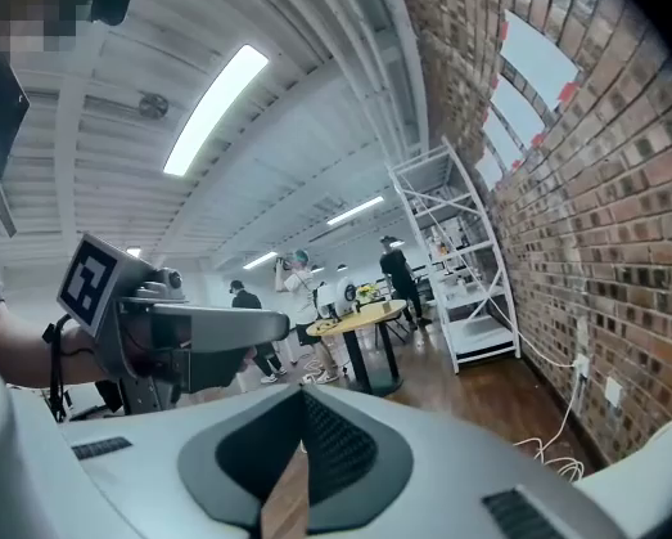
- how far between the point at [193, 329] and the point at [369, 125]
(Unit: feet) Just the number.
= 9.8
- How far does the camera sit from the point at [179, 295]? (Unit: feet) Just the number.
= 0.5
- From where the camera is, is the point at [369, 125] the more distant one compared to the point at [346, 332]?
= Yep.
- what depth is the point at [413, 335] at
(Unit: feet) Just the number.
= 8.8
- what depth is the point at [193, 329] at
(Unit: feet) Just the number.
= 0.3
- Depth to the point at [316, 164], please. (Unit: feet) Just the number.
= 9.1
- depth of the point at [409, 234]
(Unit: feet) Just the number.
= 14.3
